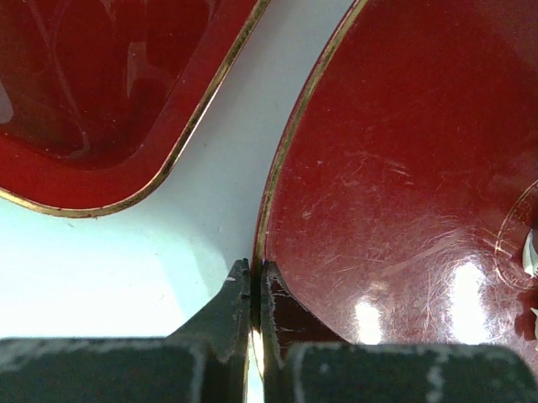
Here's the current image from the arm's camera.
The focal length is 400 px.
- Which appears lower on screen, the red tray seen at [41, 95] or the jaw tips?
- The jaw tips are lower in the picture.
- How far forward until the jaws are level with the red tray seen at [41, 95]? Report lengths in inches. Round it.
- About 1 inch along the axis.
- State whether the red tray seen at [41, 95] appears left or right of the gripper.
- From what I can see, left.
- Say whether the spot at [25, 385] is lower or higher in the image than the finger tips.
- The spot at [25, 385] is lower in the image.
